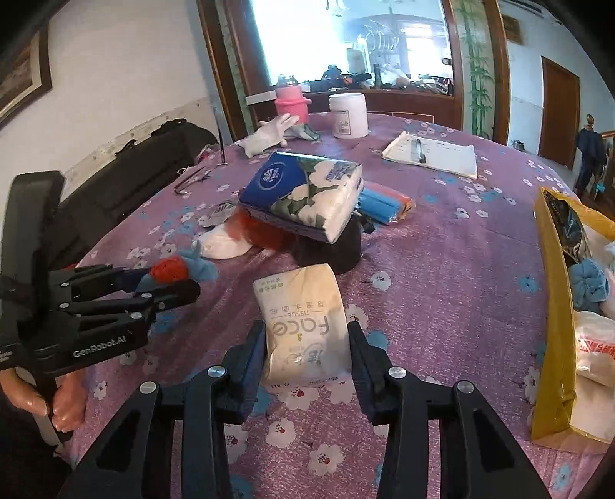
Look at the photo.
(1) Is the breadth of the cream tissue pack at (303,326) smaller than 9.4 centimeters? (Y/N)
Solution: Y
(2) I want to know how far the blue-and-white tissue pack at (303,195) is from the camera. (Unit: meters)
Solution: 0.136 meters
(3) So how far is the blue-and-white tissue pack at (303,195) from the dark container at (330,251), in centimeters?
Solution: 5.6 centimeters
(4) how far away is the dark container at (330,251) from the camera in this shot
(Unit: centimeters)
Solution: 17.8 centimeters
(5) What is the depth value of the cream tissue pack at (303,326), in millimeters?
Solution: 111 millimeters
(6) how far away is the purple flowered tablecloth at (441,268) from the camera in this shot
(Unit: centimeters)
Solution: 17.5 centimeters
